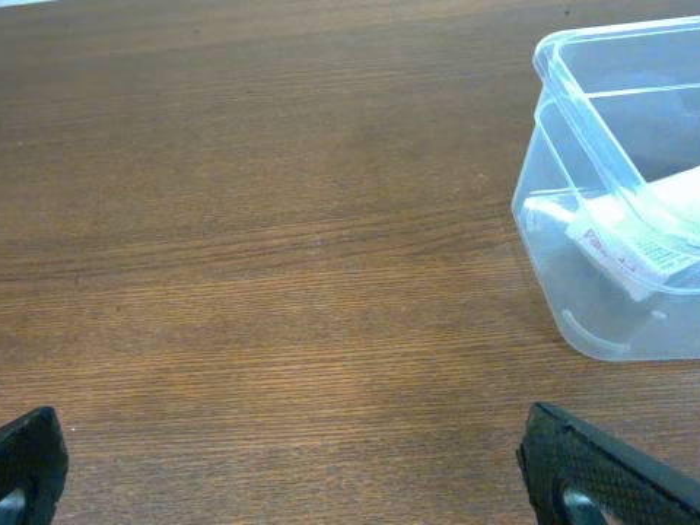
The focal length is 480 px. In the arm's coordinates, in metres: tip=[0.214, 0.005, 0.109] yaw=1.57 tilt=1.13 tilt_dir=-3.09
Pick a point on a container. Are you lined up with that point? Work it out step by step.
Container: at (651, 107)
Going straight down, the gripper lands: below the picture
Gap right in the picture ≈ 0.175 m
Gap up in the picture ≈ 0.180 m
Picture right, in the arm's axes = (cos(yaw), sin(yaw)) = (cos(1.57), sin(1.57)) = (0.001, 1.000)
Picture up, in the arm's axes = (-sin(yaw), cos(yaw)) = (-1.000, 0.001)
Move = gap right × picture right + gap up × picture up = 0.175 × (0.001, 1.000) + 0.180 × (-1.000, 0.001) = (-0.180, 0.175) m
Target = tip + move = (0.214, 0.005) + (-0.180, 0.175) = (0.034, 0.180) m
Length of the move = √((-0.180)² + 0.175²) = 0.251 m
Lined up (within 0.02 m)? 0.251 ≥ 0.02, so no
